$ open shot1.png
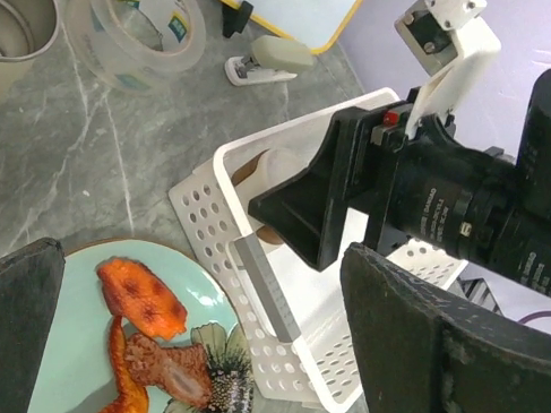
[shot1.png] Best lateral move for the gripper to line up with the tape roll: left.
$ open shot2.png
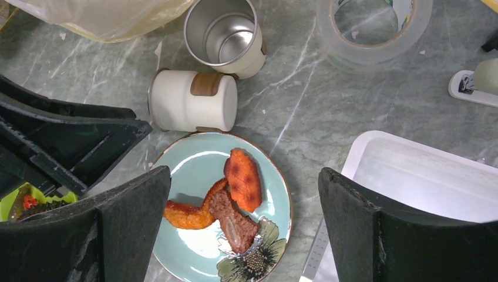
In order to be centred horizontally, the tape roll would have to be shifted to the left.
